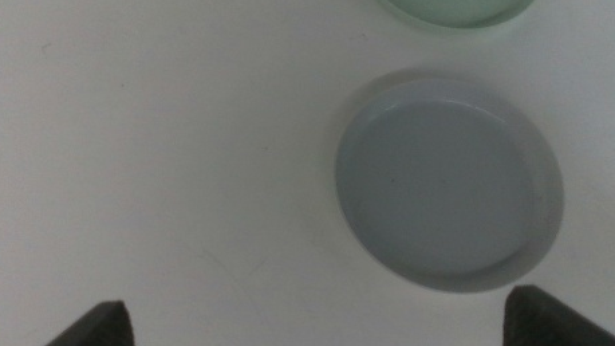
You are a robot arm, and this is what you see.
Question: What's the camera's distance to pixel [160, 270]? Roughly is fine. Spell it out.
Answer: Forty-six centimetres

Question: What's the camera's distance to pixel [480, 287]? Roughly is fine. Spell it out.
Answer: Forty-seven centimetres

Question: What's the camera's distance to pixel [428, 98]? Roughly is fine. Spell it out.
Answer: Fifty-five centimetres

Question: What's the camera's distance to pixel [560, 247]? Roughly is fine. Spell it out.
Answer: Fifty centimetres

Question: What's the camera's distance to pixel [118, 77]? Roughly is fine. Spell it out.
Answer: Fifty-three centimetres

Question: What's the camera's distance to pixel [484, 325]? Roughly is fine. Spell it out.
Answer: Forty-seven centimetres

